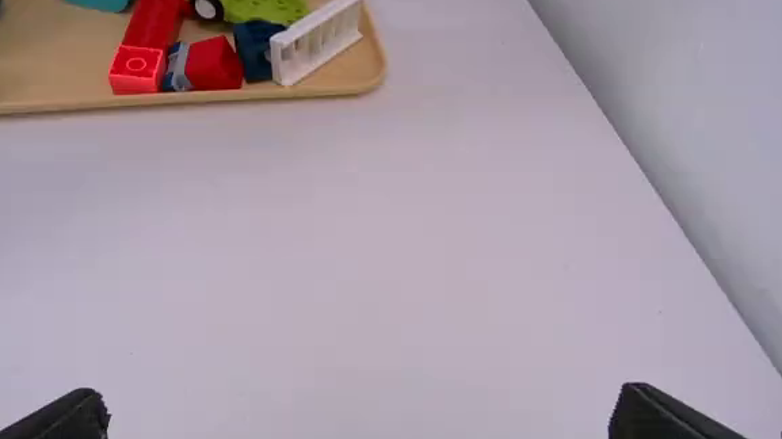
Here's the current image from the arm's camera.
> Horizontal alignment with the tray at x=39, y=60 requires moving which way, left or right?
left
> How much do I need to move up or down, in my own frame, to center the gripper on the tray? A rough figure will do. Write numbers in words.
one centimetre up
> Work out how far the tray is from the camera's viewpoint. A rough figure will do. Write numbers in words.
thirty-nine centimetres
